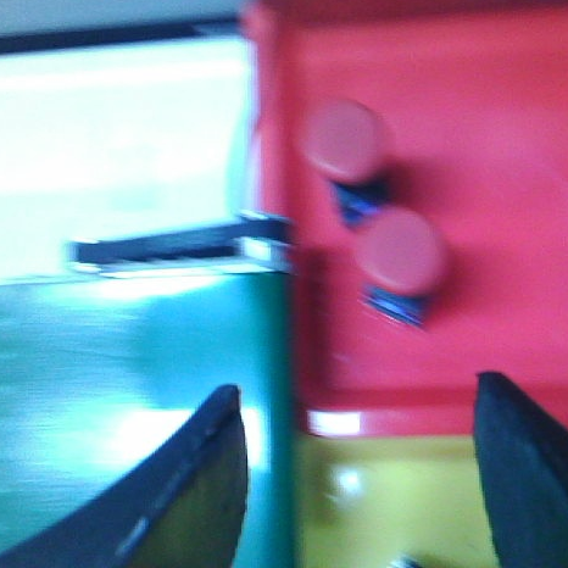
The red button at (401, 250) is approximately 0.040 meters in width.
